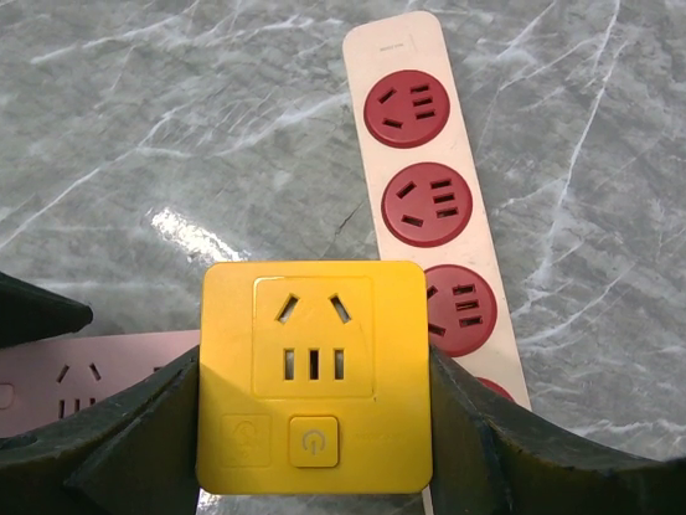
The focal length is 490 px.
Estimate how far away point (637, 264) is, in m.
0.22
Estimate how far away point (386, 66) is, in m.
0.22
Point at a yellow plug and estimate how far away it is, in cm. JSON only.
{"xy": [314, 348], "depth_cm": 12.2}
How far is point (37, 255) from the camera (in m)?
0.24
